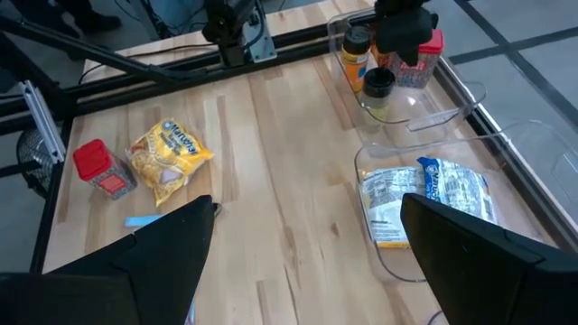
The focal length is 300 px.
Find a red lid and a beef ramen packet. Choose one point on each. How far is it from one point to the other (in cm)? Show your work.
Red lid: at (91, 157), depth ≈ 44.2 cm
Beef ramen packet: at (167, 153), depth ≈ 48.1 cm
Gap across the image ≈ 10.0 cm
Depth gap = 48.1 − 44.2 = 3.9 cm
Distance = √(gap across the image² + depth gap²) = √(10.0² + 3.9²) = 10.7 cm
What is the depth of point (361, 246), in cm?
41.2
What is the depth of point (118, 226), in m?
0.466
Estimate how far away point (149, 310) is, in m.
0.066
